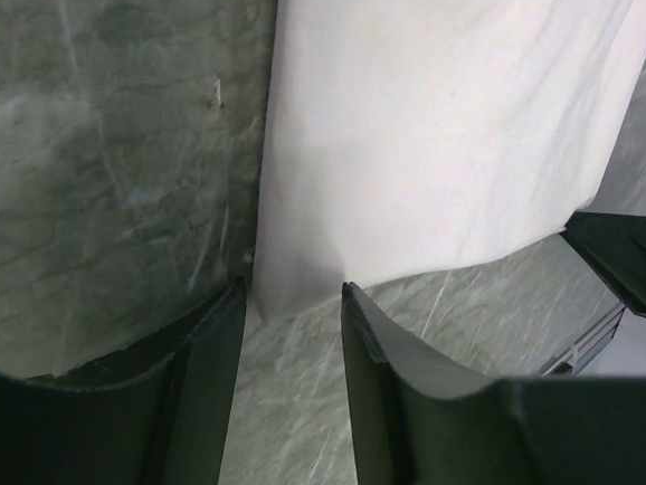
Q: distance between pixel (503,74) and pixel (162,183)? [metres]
about 0.144 metres
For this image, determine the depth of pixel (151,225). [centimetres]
about 12.2 centimetres
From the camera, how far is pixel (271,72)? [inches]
about 5.0 inches
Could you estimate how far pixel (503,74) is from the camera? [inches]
about 7.1 inches
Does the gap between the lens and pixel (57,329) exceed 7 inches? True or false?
false
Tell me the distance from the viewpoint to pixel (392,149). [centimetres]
about 16.0 centimetres
